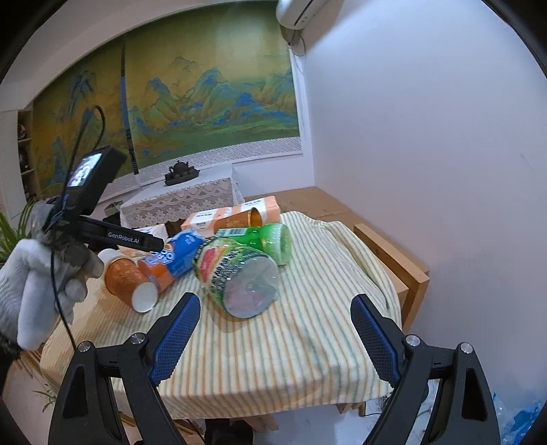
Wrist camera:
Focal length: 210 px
Could you estimate how far the point at [330, 135] is from the camera?
Answer:
about 4.4 ft
From where this photo was taken, how far away is the point at [301, 92]?
Answer:
about 5.0 ft
Let me know the depth of the point at [196, 196].
Answer:
about 3.6 ft
Which is farther away in this picture, the point at [410, 167] or the point at [345, 166]?
Answer:
the point at [345, 166]
Could you check if the point at [280, 360] is closer to the camera than 0.3 ft? (Y/N)
Answer:
N
